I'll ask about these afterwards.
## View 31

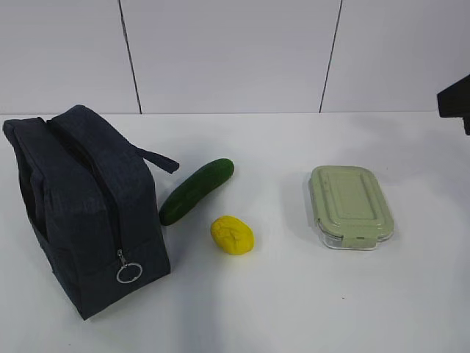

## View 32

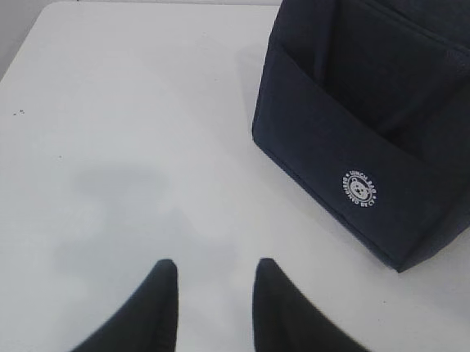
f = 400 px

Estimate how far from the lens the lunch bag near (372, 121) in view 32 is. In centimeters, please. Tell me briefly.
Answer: Roughly 22cm from the viewpoint.
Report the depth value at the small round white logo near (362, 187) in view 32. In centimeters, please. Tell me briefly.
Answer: I'd estimate 24cm.
